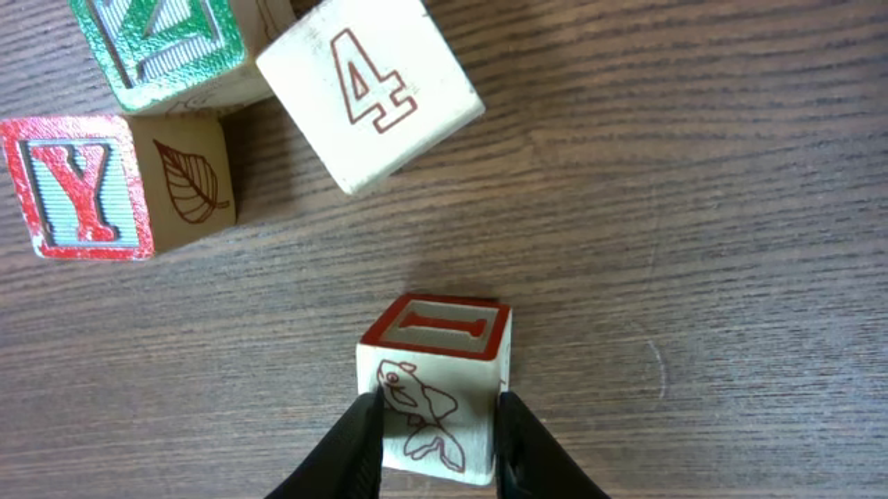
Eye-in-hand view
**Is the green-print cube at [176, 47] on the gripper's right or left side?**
left

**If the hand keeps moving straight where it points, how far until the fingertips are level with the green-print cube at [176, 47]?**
17 mm

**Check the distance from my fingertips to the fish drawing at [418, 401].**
5 mm

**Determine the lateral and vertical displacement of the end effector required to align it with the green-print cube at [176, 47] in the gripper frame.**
48 mm to the left; 71 mm up

